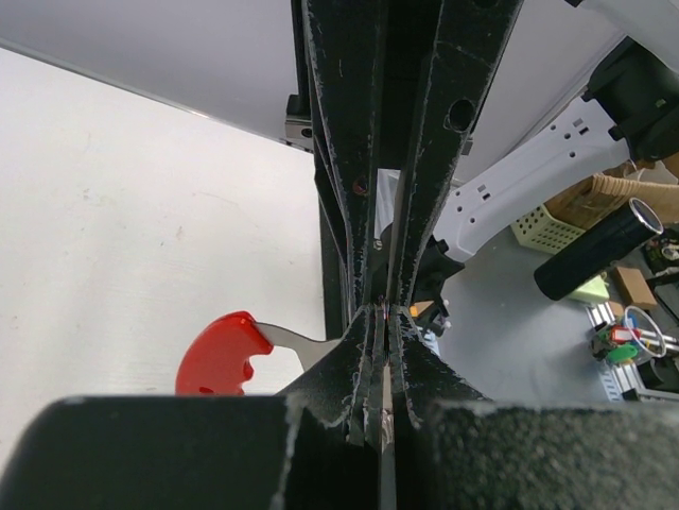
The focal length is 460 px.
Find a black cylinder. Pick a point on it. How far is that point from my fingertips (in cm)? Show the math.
Where the fingertips would meet: at (387, 316), depth ≈ 14.9 cm
Black cylinder: at (628, 227), depth ≈ 70.8 cm
Ahead = object depth - fingertip depth = 70.8 - 14.9 = 55.9 cm
Right of the fingertips ≈ 36.6 cm
Down from the fingertips ≈ -6.6 cm
Total distance = sqrt(ahead^2 + right^2 + down^2) = sqrt(55.9^2 + 36.6^2 + (-6.6)^2) = 67.1 cm
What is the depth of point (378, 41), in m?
0.130
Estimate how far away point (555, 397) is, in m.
0.674
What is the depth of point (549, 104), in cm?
83.2
